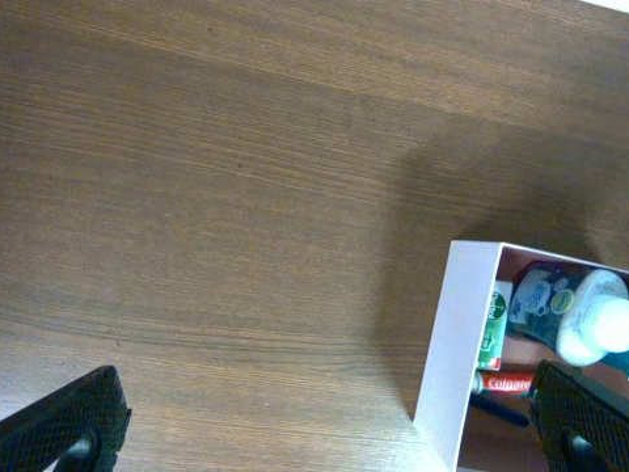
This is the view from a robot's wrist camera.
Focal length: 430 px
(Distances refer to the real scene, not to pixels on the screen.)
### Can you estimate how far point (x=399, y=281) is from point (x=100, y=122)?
12.3 inches.

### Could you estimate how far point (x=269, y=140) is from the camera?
15.9 inches.

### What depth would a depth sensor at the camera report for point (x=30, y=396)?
15.1 inches.

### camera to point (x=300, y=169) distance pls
16.1 inches.

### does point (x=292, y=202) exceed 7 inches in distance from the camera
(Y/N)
Y.

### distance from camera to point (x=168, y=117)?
15.6 inches.

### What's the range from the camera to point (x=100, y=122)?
15.3 inches.

